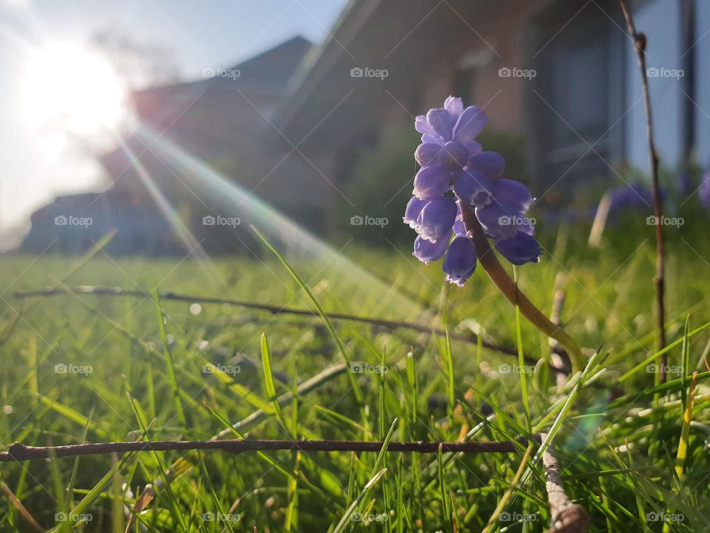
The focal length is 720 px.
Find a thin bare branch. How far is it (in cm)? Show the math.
Location: (275, 312)
Opposite edges: (18, 294), (563, 369)
Apparent size = sqrt((563 - 18)^2 + (369 - 294)^2) = 550 px
Real size: about 15.3 cm
Distance = focal length * real size / apparent size = 720 * 15.3 / 550 = 20.0 cm
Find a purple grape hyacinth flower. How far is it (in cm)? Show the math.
Location: (469, 191)
Opposite edges: (438, 108), (473, 271)
Apparent size = sqrt((473 - 438)^2 + (271 - 108)^2) = 167 px
Real size: about 3.5 cm
Distance = focal length * real size / apparent size = 720 * 3.5 / 167 = 15.1 cm
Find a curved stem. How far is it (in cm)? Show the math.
Location: (515, 292)
Opposite edges: (458, 203), (581, 369)
Apparent size = sqrt((581 - 458)^2 + (369 - 203)^2) = 207 px
Real size: about 4.3 cm
Distance = focal length * real size / apparent size = 720 * 4.3 / 207 = 15.0 cm
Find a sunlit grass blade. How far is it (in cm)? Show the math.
Location: (321, 313)
Opposite edges: (253, 226), (361, 402)
Apparent size = sqrt((361 - 253)^2 + (402 - 226)^2) = 206 px
Real size: about 4.4 cm
Distance = focal length * real size / apparent size = 720 * 4.4 / 206 = 15.4 cm
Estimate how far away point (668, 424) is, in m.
0.155
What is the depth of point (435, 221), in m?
0.147
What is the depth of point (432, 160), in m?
0.150
